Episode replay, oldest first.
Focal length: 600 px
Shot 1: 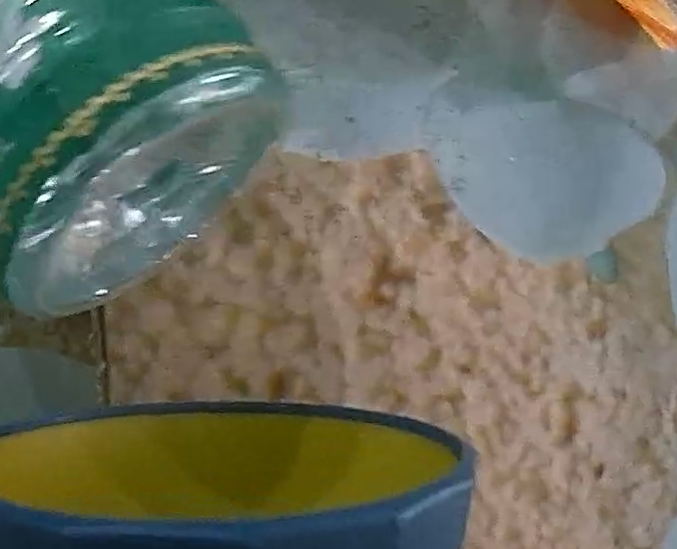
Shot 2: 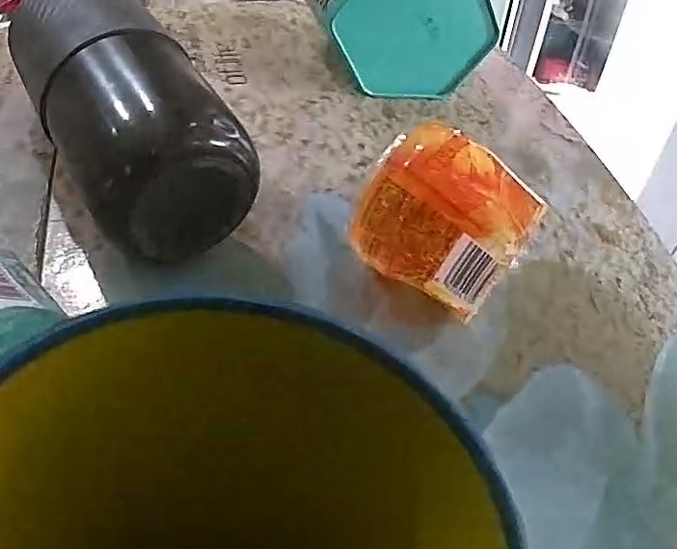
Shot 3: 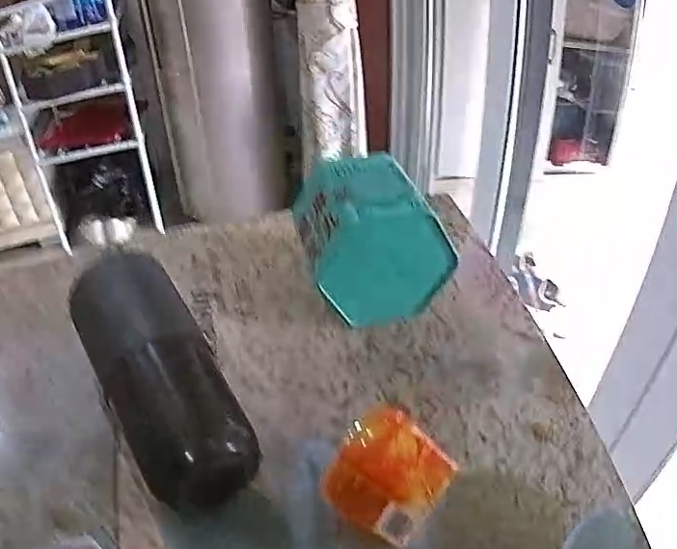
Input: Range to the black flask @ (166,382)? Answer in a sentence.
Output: The camera is 31.3 cm from the black flask @ (166,382).
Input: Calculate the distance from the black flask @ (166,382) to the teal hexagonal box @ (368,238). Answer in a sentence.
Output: That's roughly 16.7 cm.
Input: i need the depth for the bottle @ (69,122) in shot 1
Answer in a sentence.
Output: The camera is 5.8 cm from the bottle @ (69,122) in shot 1.
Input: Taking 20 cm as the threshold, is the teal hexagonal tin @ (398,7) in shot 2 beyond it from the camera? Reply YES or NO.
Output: YES
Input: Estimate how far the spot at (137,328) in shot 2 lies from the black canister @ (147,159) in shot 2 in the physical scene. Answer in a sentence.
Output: It comes to 13.5 cm.
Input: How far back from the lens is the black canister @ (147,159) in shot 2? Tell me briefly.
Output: Approximately 19.5 cm.
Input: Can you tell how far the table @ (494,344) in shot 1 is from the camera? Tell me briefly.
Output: About 10.6 cm from the camera.
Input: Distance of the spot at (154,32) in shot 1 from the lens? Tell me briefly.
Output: 6.2 cm, roughly.
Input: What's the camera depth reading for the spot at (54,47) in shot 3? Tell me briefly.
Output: Around 141.7 cm.
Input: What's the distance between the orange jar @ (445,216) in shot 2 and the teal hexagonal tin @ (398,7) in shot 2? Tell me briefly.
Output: Straight line: 17.5 cm.
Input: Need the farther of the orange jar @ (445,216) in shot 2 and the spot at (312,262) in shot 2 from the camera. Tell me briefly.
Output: the spot at (312,262) in shot 2
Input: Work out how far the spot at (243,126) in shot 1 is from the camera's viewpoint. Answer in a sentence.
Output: It's about 7.4 cm away.
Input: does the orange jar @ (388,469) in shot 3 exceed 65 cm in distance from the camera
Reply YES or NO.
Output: NO
